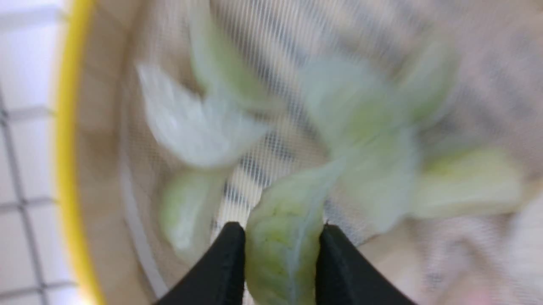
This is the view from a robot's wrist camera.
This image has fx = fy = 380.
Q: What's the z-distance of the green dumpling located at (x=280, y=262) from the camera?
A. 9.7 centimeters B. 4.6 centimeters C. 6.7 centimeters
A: A
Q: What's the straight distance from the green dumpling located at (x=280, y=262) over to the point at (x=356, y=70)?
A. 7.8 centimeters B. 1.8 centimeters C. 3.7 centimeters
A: A
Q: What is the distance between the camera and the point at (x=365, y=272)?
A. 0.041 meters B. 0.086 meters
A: B
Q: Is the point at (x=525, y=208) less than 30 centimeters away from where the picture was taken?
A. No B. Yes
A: B
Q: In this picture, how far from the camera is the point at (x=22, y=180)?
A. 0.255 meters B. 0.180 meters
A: B
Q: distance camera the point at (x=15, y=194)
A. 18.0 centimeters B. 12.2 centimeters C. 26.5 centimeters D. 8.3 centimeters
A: A
